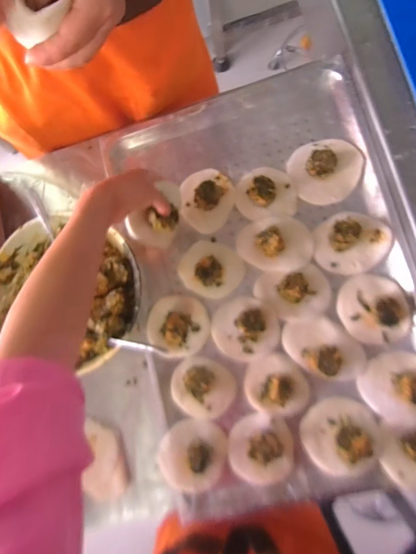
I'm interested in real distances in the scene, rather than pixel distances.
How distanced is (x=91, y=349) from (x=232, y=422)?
21.8 cm

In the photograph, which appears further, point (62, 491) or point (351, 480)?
point (351, 480)

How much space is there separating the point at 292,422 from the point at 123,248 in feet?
1.066

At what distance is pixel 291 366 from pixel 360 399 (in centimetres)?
9.8

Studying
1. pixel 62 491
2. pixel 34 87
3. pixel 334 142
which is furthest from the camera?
pixel 334 142

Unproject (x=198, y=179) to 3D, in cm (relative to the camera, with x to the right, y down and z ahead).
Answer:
(-1.4, -14.8, 47.3)

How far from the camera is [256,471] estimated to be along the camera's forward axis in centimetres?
42.3

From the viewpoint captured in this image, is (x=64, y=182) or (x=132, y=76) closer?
(x=132, y=76)

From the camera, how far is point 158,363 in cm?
44.3

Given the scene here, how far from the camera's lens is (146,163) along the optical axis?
48.5 cm

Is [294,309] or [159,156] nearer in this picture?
[294,309]

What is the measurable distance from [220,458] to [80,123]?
0.550 metres

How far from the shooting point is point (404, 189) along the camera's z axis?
1.335 ft

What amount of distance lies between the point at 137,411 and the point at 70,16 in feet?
1.524

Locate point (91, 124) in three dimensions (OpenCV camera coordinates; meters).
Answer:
(-0.190, -0.250, 0.511)

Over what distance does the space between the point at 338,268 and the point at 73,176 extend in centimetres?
44.6

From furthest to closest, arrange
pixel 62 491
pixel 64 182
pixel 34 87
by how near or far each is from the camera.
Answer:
1. pixel 64 182
2. pixel 34 87
3. pixel 62 491

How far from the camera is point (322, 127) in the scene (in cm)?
45.9

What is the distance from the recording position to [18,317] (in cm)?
24.1

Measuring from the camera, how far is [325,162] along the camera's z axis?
43.6 centimetres

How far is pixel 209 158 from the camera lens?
1.581ft

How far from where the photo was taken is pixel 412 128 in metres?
0.416

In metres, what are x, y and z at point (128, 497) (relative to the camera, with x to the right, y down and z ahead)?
(-0.116, 0.323, 0.459)
